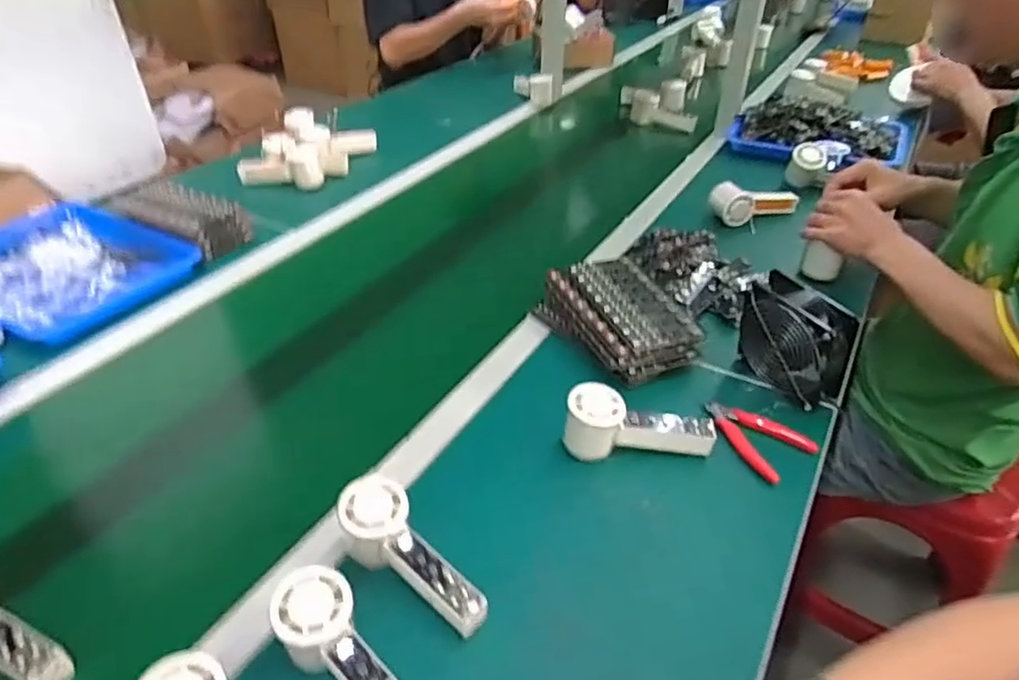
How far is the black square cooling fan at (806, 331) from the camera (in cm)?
70.8
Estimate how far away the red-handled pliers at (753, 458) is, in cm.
67.9
